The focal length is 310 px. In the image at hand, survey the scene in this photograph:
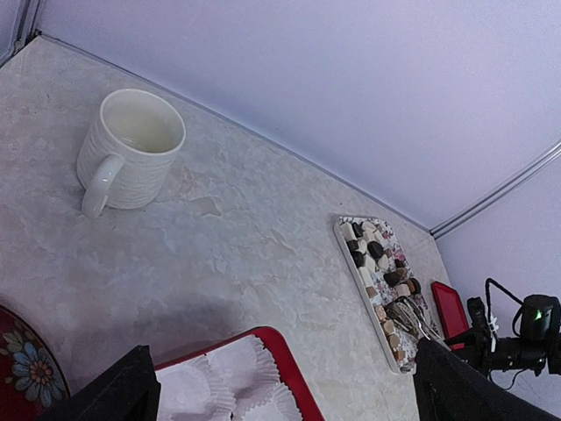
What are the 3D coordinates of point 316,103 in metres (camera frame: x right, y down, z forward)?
(0.063, -0.194, 0.537)

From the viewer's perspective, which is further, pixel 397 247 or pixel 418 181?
pixel 418 181

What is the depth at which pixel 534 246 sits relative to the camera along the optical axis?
68.8 centimetres

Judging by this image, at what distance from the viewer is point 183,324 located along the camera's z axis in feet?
0.899

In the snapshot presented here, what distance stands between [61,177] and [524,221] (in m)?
1.074

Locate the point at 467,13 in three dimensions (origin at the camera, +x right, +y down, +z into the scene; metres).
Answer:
(0.326, -0.345, 0.395)

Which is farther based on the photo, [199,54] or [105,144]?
[199,54]

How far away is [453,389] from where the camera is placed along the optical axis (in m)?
0.067

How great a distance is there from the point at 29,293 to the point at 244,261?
24.4 centimetres

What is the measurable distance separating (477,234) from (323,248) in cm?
67.9

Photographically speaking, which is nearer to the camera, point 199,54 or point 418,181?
point 199,54

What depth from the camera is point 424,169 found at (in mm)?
714

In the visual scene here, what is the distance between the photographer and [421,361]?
3.54 inches

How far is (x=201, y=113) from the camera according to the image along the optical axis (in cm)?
47.1

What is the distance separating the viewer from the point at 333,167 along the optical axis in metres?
0.671

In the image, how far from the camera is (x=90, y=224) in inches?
10.33

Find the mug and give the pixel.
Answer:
[131, 149]

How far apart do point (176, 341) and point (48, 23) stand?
1.627ft
